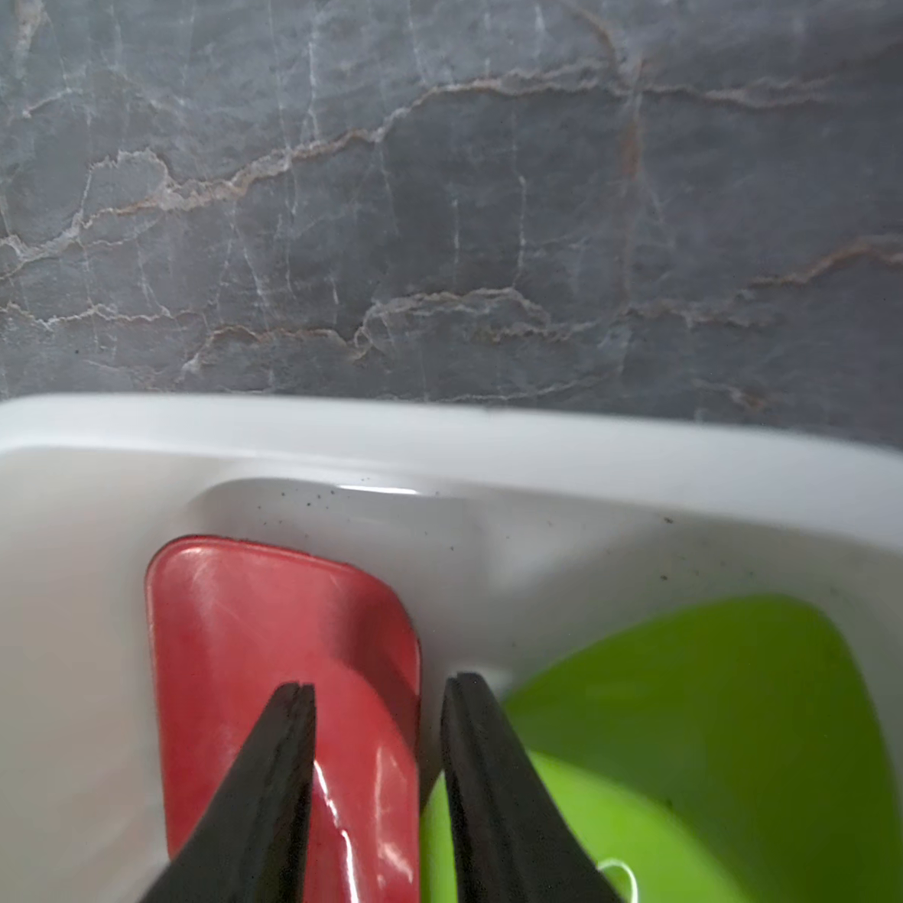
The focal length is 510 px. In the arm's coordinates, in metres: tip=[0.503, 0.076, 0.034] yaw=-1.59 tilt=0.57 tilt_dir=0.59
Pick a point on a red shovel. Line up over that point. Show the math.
Red shovel: pixel (264, 618)
Spot straight below the gripper: (401, 692)
Gap right in the image: about -0.028 m
Gap up in the image: about 0.012 m
Image right, in the arm's axes = (cos(yaw), sin(yaw)) = (cos(-1.59), sin(-1.59)) = (-0.019, -1.000)
Image up, in the arm's axes = (-sin(yaw), cos(yaw)) = (1.000, -0.019)
Move = gap right * image right + gap up * image up = -0.028 * (-0.019, -1.000) + 0.012 * (1.000, -0.019) = (0.013, 0.028) m
Goal = tip + move = (0.503, 0.076) + (0.013, 0.028) = (0.516, 0.104) m
Distance to move = sqrt(0.013^2 + 0.028^2) = 0.031 m
Lined up before moving (within 0.02 m)? 0.031 >= 0.02, so no
